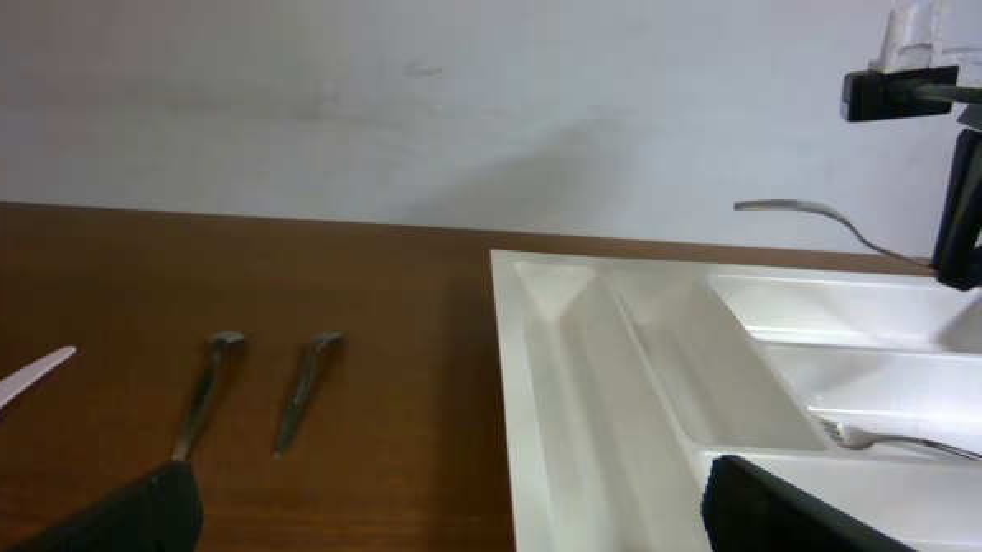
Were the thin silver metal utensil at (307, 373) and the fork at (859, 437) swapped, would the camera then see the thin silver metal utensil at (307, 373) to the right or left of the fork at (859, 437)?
right
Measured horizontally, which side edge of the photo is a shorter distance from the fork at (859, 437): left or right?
right
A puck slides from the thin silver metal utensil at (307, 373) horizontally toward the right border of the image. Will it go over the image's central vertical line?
yes
